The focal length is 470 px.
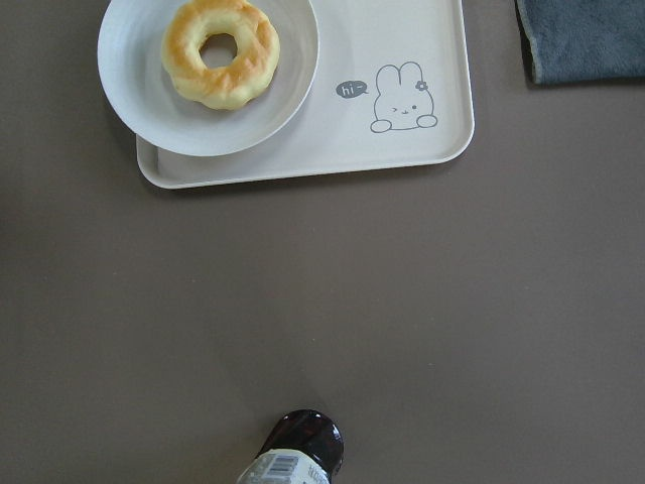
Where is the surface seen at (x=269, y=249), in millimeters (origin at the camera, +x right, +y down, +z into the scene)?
(-49, 8, 425)

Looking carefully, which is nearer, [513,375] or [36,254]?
[513,375]

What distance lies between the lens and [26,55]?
0.468m

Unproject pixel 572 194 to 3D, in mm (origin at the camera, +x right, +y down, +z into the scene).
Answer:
(215, -40, 402)

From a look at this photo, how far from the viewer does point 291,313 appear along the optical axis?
41.8cm

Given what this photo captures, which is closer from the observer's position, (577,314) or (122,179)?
(577,314)

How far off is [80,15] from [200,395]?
39.1 cm

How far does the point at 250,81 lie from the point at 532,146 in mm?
254

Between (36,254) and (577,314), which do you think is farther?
(36,254)

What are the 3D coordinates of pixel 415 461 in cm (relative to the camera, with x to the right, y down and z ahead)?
(7.8, 18.8, 39.7)

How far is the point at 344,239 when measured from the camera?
1.374ft

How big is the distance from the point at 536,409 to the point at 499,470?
2.34 inches

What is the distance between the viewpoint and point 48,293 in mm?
444

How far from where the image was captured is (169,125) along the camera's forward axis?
1.415ft

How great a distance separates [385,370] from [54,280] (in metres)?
0.322

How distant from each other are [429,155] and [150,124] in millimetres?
254

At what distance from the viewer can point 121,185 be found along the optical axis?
44.5 centimetres

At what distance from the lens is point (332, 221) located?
1.382 feet

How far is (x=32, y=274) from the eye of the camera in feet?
1.468

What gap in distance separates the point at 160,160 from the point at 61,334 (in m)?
0.188

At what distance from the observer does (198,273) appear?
43.0 centimetres
